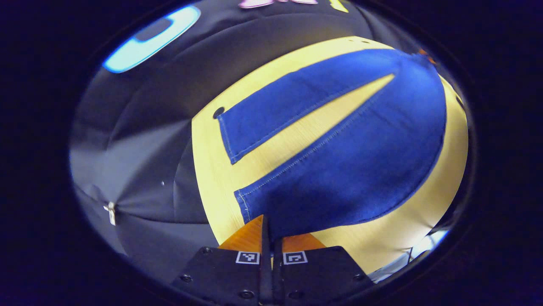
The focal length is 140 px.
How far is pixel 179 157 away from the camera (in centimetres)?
48.4

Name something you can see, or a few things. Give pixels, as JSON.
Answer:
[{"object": "jeans", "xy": [360, 157]}, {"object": "wooden table", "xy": [211, 170]}]

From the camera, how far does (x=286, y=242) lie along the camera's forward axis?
83 millimetres

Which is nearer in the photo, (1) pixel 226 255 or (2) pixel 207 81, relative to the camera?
(1) pixel 226 255

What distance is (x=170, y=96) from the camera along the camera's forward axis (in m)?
0.329

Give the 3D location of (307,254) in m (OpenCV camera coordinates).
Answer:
(0.023, 0.070, 0.061)

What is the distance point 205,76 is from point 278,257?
1.647 ft

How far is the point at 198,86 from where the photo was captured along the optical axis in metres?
0.354

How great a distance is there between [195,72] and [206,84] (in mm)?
68

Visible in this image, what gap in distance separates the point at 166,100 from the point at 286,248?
21.16 inches

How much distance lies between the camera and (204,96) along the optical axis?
1.314 ft

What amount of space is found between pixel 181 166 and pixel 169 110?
0.864 ft

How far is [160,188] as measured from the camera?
15.90 inches

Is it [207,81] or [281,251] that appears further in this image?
[207,81]

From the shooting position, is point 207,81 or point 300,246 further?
point 207,81

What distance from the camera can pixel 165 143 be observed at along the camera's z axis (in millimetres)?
431

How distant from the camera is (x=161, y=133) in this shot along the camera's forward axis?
40.6cm

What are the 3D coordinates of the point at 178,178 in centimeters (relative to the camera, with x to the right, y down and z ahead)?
(-38.9, 11.0, 46.7)
